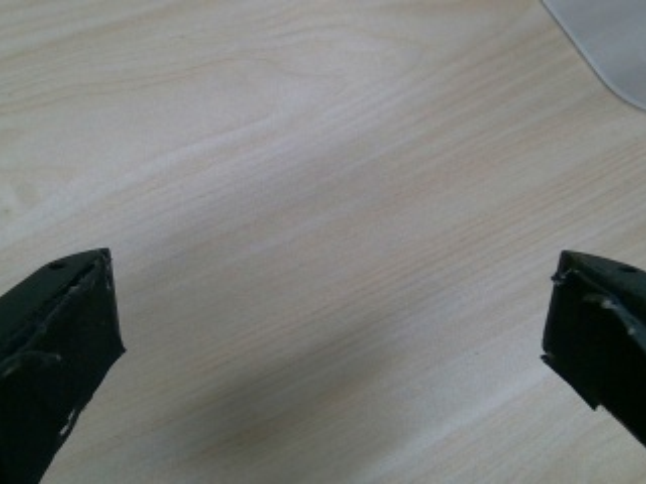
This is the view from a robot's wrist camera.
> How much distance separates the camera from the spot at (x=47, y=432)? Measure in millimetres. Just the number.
67
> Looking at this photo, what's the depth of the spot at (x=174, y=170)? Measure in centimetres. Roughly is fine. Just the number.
15
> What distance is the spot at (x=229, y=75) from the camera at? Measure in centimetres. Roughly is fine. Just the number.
16
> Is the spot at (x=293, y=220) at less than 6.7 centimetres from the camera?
No.
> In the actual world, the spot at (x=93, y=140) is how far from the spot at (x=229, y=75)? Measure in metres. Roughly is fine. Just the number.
0.05
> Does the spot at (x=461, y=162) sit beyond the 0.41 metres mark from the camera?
No.
